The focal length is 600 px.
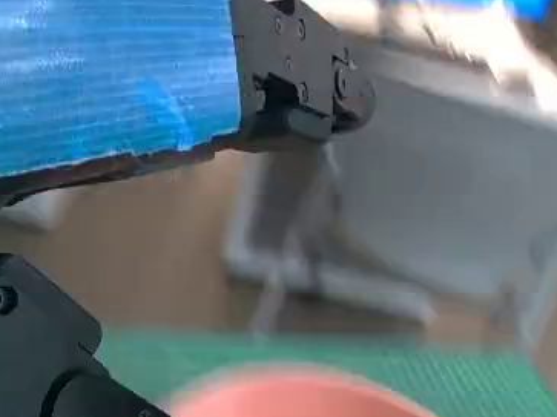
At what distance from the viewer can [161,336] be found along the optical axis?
0.490m

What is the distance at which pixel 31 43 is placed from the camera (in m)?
0.060

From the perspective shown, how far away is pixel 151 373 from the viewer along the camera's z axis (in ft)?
1.468

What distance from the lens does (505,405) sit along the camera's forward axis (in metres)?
0.513

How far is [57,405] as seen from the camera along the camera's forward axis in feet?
0.274

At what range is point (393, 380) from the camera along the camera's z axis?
50.6 cm

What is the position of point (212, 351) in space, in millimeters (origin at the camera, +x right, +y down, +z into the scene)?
(-54, 118, 487)

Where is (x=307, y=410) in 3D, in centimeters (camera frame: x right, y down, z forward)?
(1.7, 11.7, 34.4)

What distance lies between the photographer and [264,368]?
48.2 centimetres

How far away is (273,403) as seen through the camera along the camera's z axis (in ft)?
1.104

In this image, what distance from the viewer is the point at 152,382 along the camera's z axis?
1.442 ft
